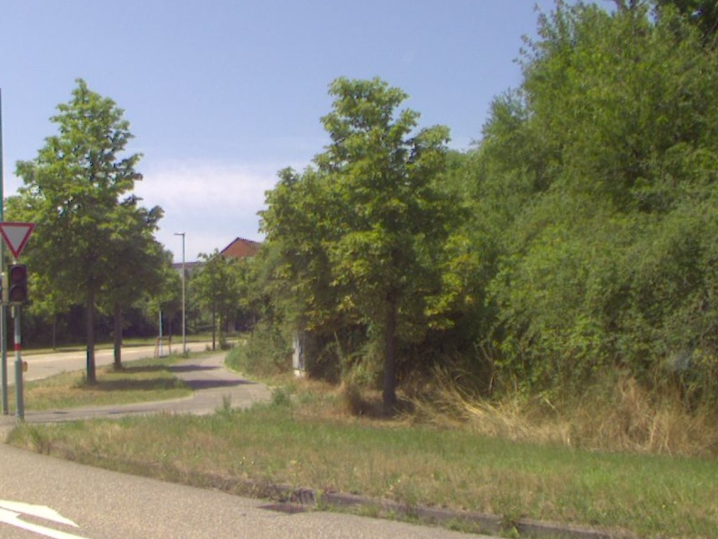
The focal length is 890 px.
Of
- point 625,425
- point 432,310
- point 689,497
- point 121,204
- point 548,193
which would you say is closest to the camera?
point 689,497

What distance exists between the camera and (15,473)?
10291mm

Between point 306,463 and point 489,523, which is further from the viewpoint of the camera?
point 306,463

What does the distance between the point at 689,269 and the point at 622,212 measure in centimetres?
381

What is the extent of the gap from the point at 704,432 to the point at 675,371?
3.51ft

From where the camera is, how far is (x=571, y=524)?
7.40m

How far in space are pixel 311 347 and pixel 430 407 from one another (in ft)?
27.9

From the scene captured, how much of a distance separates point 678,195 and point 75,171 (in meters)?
16.7

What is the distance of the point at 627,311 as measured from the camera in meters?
15.4

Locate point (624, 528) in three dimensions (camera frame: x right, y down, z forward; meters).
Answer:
(1.99, 1.92, 7.20)

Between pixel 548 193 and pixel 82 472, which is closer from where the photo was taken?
pixel 82 472

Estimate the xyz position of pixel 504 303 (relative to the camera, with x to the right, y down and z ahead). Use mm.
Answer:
(2580, 627, 17198)

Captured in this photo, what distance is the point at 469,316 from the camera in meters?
17.7

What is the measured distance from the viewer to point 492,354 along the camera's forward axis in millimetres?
17199

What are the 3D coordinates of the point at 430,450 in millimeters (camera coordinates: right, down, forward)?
(944, 2356, 12347)

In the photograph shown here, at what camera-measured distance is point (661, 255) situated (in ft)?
49.0

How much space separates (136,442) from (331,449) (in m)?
3.09

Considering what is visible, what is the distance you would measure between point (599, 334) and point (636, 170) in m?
4.15

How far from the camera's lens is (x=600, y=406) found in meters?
14.6

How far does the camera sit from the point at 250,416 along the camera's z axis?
16737 millimetres

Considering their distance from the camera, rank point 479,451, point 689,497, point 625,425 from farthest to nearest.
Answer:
point 625,425 → point 479,451 → point 689,497

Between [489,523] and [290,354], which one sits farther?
[290,354]

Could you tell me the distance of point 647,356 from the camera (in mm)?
14900
